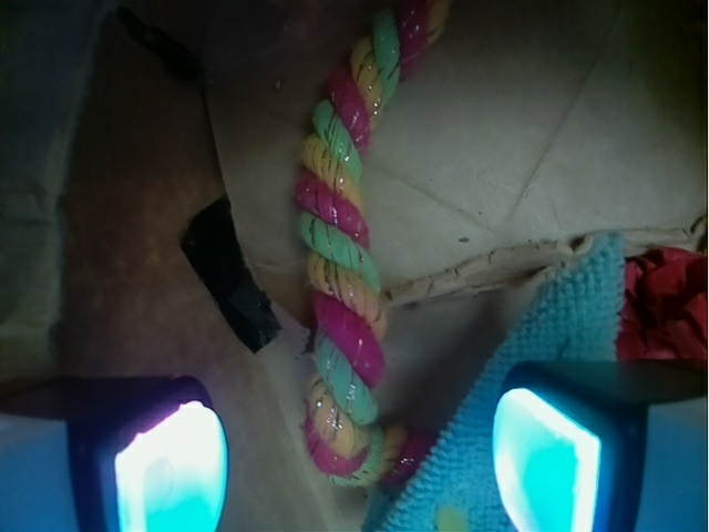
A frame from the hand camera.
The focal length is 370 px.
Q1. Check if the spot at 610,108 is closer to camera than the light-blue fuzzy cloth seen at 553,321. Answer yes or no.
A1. No

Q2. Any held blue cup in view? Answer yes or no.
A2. No

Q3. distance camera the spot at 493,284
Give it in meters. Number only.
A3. 0.119

